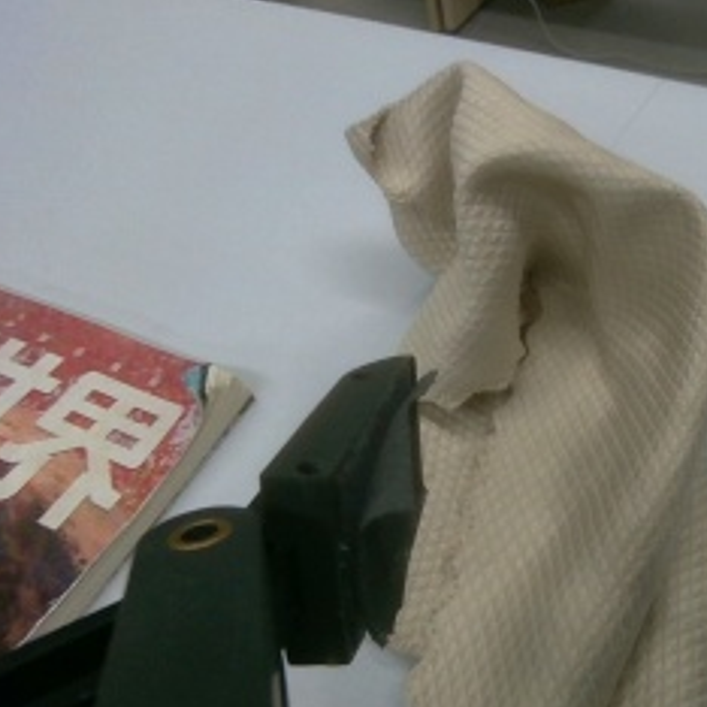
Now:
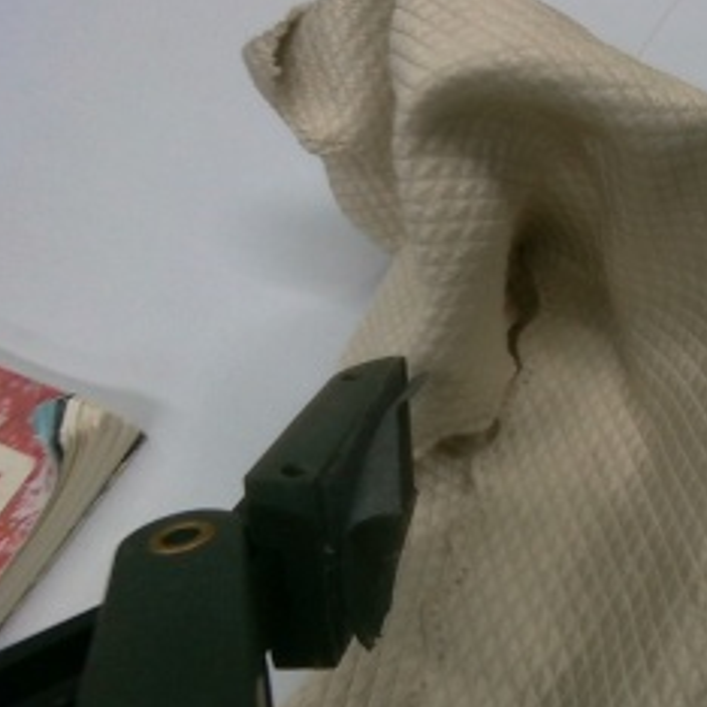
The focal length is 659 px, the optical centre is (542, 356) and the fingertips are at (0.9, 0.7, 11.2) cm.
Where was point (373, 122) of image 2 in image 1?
[432, 183]
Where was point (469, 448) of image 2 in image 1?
[490, 406]
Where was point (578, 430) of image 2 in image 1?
[567, 393]
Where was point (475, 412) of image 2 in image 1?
[496, 376]
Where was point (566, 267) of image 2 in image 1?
[561, 287]
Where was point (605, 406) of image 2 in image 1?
[586, 378]
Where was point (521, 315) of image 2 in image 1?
[529, 318]
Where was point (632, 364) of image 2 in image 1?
[606, 350]
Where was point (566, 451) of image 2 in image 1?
[558, 405]
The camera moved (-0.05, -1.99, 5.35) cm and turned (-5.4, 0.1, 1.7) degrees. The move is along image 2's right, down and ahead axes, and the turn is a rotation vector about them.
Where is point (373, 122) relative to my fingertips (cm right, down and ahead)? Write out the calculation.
Same point in image 1: (432, 183)
Lens distortion: small
Without the rotation = (432, 183) rotated by (5.4, -0.1, -1.7) degrees = (421, 118)
Shift in x = 421 - 373 = 48 px
Pixels from centre = 421 - 542 = -121 px
Depth = (focal length * move right - pixels from centre * move ahead) / shift = (659 * (-0.05) - (-121) * 5.35) / 48 = (-32.95 - (-647.35)) / 48 = 614.4 / 48 = 12.8 cm
Right of the camera = (x - centre x) * depth / focal length = (373 - 542) * 12.8 / 659 = -3.3 cm
Down from the camera = (y - centre y) * depth / focal length = (122 - 356) * 12.8 / 659 = -4.5 cm
Offset = (right, down, depth) - fingertips = (-3.3, -4.5, 12.8) - (0.9, 0.7, 11.2) = (-4.2, -5.2, 1.6) cm
Would closing now pinch that exact spot? no
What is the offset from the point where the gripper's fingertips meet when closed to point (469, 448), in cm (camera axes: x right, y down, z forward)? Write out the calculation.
Same point in image 1: (490, 406)
Lens distortion: small
Without the rotation = (490, 406) rotated by (5.4, -0.1, -1.7) degrees = (490, 345)
Shift in y = 345 - 448 = -103 px
Pixels from centre = 345 - 356 = -11 px
Depth = (focal length * move down - pixels from centre * move ahead) / shift = (659 * (-1.99) - (-11) * 5.35) / (-103) = (-1311.41 - (-58.85)) / (-103) = -1252.56 / (-103) = 12.2 cm
Right of the camera = (x - centre x) * depth / focal length = (469 - 542) * 12.2 / 659 = -1.4 cm
Down from the camera = (y - centre y) * depth / focal length = (448 - 356) * 12.2 / 659 = 1.7 cm
Offset = (right, down, depth) - fingertips = (-1.4, 1.7, 12.2) - (0.9, 0.7, 11.2) = (-2.3, 1.0, 1.0) cm
Would closing now pinch that exact spot? maybe
